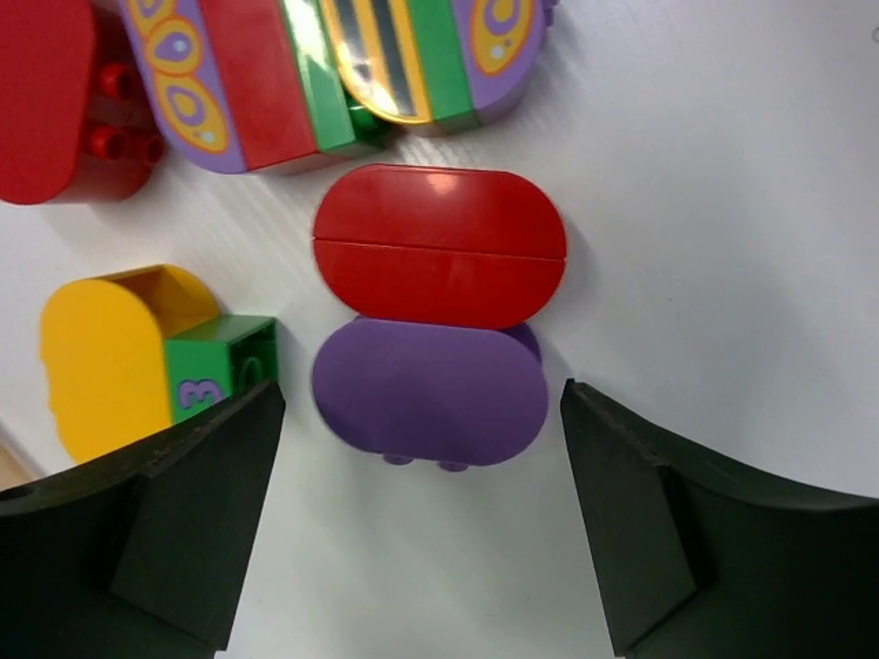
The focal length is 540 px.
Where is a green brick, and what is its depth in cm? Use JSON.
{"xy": [214, 360], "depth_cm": 14.7}
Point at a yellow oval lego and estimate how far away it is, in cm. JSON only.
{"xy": [105, 328], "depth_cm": 14.8}
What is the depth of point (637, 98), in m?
0.14
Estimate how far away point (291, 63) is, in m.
0.12
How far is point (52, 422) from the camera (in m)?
0.20
